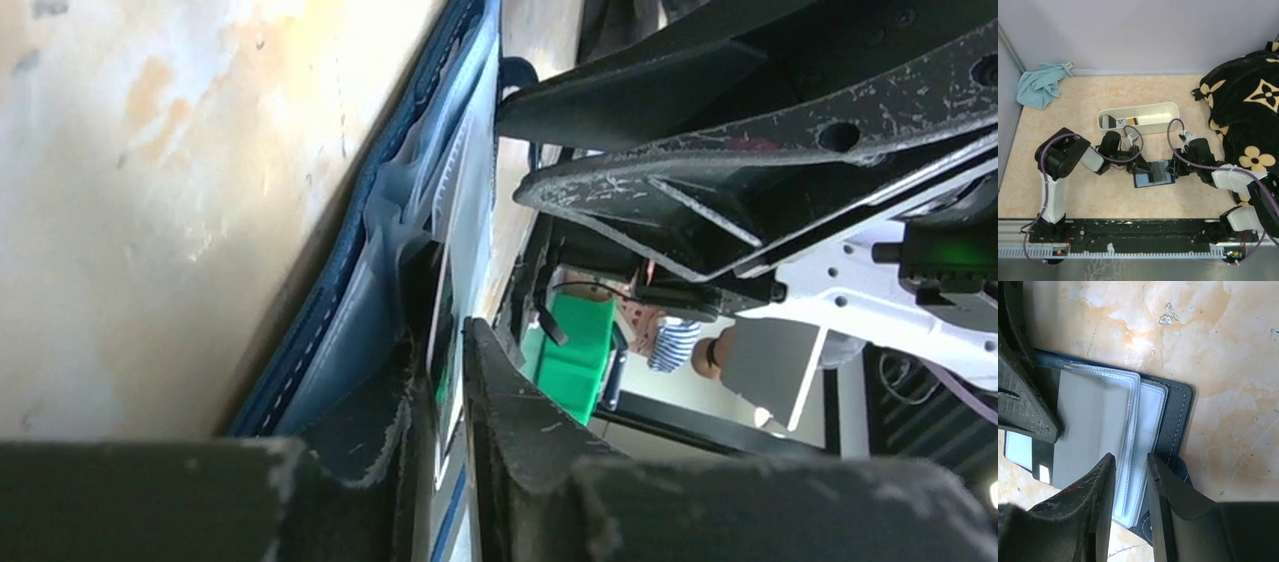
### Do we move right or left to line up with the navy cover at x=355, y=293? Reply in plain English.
Easy: left.

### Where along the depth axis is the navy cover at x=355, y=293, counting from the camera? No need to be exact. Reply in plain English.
Roughly 110 mm from the viewpoint.

